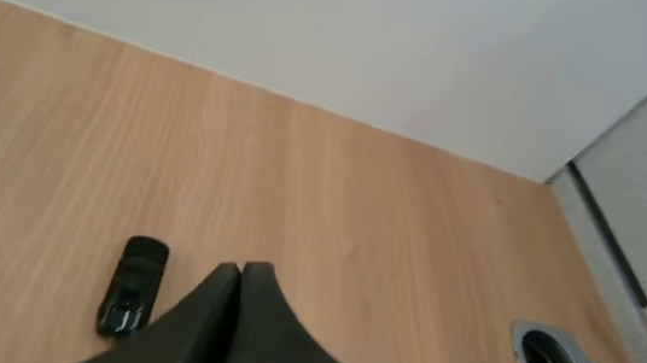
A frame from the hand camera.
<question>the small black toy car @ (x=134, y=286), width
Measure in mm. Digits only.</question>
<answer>28</answer>
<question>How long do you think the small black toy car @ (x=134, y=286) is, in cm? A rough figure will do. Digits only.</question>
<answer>6</answer>
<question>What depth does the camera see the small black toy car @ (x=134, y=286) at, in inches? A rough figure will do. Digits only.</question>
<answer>11</answer>
